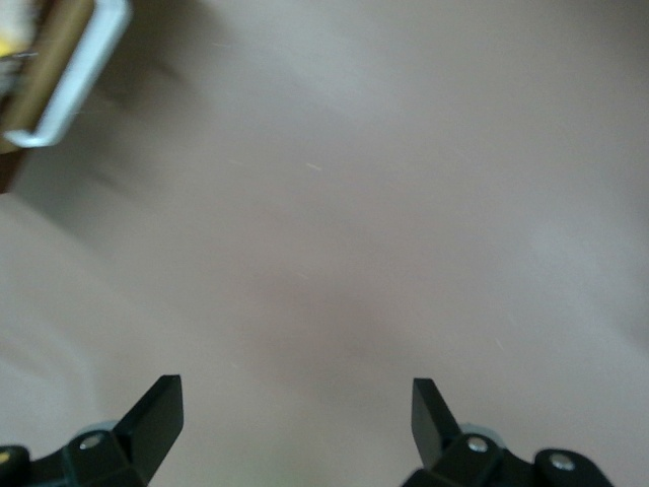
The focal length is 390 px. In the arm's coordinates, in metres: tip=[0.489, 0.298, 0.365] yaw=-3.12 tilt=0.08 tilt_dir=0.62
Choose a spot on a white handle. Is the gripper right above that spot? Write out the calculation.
White handle: at (48, 127)
Going straight down, the gripper lands at: (334, 245)
Error right in the image ≈ -0.264 m
Error up in the image ≈ 0.141 m
Image right, in the arm's axes = (cos(yaw), sin(yaw)) = (cos(-3.12), sin(-3.12)) = (-1.000, -0.022)
Image up, in the arm's axes = (-sin(yaw), cos(yaw)) = (0.022, -1.000)
Move = error right × image right + error up × image up = -0.264 × (-1.000, -0.022) + 0.141 × (0.022, -1.000) = (0.267, -0.135) m
New position = tip + move = (0.489, 0.298) + (0.267, -0.135) = (0.756, 0.163) m
Distance to move = √(0.267² + (-0.135)²) = 0.299 m
Lined up (within 0.02 m)? 0.299 ≥ 0.02, so no
